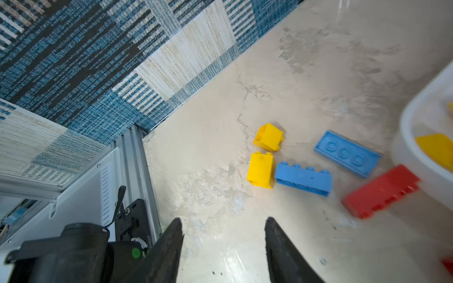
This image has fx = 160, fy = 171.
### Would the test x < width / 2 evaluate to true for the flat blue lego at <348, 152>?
no

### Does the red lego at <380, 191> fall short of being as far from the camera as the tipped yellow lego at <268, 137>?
yes

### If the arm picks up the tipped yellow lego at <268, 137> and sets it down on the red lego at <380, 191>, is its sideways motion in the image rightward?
yes

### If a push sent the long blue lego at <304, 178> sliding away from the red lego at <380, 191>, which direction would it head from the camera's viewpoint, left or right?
left

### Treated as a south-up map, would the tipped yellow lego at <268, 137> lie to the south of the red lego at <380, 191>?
yes

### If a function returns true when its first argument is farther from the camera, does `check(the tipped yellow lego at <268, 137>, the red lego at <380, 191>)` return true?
yes

